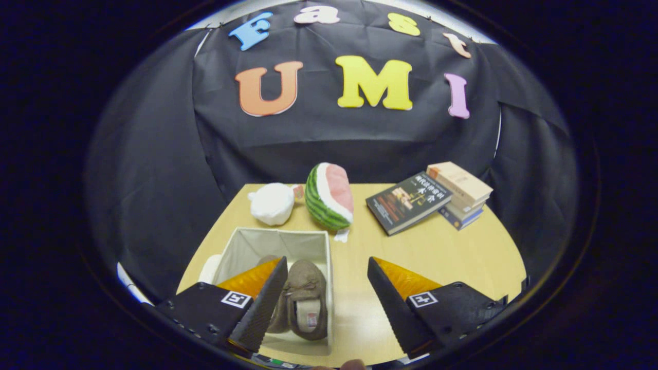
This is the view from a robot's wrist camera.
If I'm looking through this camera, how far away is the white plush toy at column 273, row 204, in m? 0.449 metres.
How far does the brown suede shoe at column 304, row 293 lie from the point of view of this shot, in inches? The camera is 9.4 inches from the brown suede shoe at column 304, row 293.
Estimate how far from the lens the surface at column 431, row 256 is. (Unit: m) It's roughly 0.362 metres from the lens.
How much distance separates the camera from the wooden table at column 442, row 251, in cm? About 36.9 centimetres.
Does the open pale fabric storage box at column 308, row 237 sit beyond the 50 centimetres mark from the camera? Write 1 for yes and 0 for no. 0
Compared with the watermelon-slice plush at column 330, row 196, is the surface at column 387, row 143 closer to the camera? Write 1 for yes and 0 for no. 0
